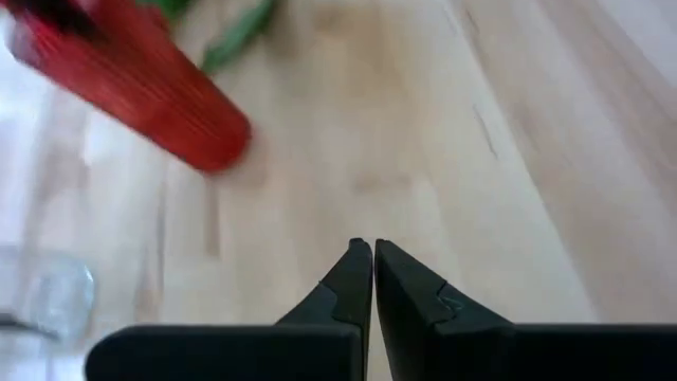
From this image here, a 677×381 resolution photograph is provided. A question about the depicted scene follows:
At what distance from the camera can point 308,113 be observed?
0.224m

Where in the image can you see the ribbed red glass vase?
[138, 78]

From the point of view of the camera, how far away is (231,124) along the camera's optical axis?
21.2 centimetres

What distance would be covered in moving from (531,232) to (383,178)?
0.078 m

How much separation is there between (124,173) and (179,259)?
0.096 meters

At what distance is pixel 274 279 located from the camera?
0.191 m

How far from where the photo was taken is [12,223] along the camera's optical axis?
278 millimetres

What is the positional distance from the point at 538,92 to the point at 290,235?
0.513 ft

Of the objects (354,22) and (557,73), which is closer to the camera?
(557,73)

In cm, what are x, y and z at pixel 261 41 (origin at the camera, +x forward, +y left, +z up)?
(26.3, 6.2, 11.7)

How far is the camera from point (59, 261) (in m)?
0.246

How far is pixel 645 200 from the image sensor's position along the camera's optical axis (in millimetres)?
149

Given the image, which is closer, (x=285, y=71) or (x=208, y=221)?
(x=208, y=221)

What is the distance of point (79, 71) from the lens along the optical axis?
0.145 metres

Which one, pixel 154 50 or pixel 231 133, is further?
pixel 231 133

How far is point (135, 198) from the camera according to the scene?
24.6 centimetres

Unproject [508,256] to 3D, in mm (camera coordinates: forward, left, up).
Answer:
(158, -77, -29)

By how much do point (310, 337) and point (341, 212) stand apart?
158 mm
